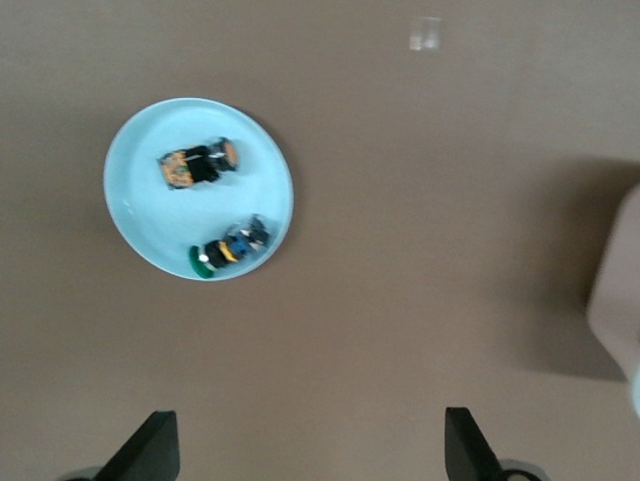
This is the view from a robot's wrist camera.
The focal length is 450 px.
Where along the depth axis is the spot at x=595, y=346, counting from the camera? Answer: approximately 51 cm
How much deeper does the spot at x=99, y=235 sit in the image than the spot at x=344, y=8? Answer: approximately 8 cm
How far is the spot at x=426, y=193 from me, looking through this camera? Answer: approximately 46 cm
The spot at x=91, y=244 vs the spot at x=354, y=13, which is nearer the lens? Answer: the spot at x=354, y=13
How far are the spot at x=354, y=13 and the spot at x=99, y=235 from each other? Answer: approximately 35 cm
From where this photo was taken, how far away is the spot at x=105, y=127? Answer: approximately 46 cm
